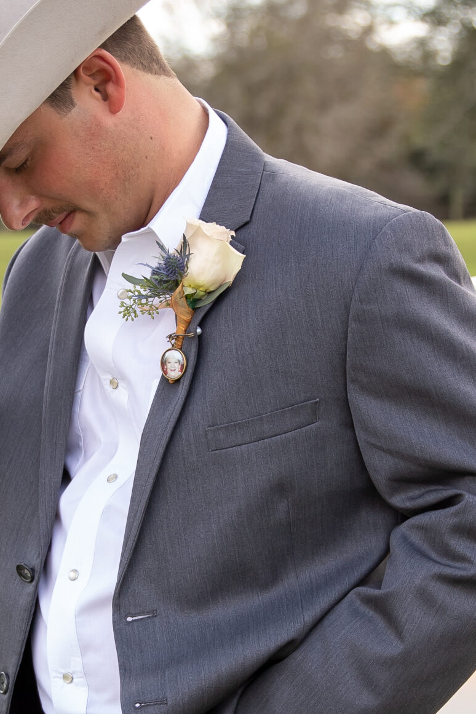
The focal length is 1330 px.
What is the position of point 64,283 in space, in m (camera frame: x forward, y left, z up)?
(2.05, 0.27, 0.11)

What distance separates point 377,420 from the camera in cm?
159

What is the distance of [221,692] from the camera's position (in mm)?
1638

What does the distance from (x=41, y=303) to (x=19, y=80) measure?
0.53 metres

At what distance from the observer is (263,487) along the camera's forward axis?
5.39ft

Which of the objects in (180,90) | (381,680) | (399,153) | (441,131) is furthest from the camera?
(399,153)

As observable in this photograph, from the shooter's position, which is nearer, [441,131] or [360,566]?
[360,566]

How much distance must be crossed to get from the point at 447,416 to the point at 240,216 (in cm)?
40

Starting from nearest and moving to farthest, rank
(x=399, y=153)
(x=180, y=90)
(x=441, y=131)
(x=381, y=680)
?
(x=381, y=680), (x=180, y=90), (x=441, y=131), (x=399, y=153)

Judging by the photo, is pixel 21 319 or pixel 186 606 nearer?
pixel 186 606

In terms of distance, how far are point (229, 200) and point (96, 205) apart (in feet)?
0.57

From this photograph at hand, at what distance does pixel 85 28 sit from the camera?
5.48ft

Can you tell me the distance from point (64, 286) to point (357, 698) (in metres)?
0.82

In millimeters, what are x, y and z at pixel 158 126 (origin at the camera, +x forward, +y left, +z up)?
(1788, 105, 302)

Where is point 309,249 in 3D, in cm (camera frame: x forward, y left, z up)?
(168, -9, 13)

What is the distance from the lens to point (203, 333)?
172 centimetres

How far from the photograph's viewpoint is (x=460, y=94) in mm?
23311

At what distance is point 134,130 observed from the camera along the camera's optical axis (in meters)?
1.76

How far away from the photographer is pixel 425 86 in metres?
25.1

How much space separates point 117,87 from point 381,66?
3739 centimetres

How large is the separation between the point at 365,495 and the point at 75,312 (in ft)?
1.80

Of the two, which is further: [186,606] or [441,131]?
[441,131]

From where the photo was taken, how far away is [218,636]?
5.42 ft
